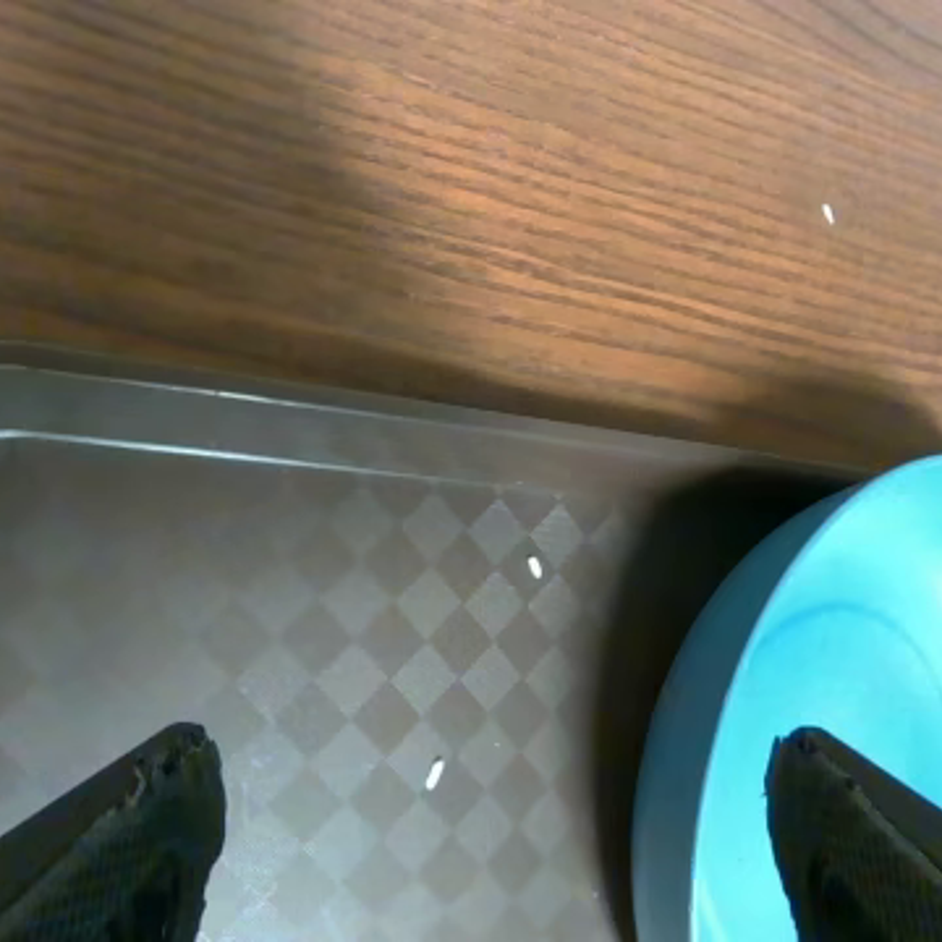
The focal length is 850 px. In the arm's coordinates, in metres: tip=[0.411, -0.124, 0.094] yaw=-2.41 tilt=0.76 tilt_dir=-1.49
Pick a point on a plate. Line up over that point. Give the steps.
Plate: at (919, 626)
Spot straight below the gripper: (255, 677)
Gap right in the picture ≈ 0.214 m
Gap up in the picture ≈ 0.008 m
Picture right, in the arm's axes = (cos(yaw), sin(yaw)) = (cos(-2.41), sin(-2.41)) = (-0.744, -0.668)
Picture up, in the arm's axes = (-sin(yaw), cos(yaw)) = (0.668, -0.744)
Move = gap right * picture right + gap up * picture up = 0.214 * (-0.744, -0.668) + 0.008 * (0.668, -0.744) = (-0.154, -0.149) m
New position = tip + move = (0.411, -0.124) + (-0.154, -0.149) = (0.257, -0.273) m
Distance to move = sqrt((-0.154)^2 + (-0.149)^2) = 0.214 m
Lined up to begin with (within 0.02 m)? 0.214 >= 0.02, so no
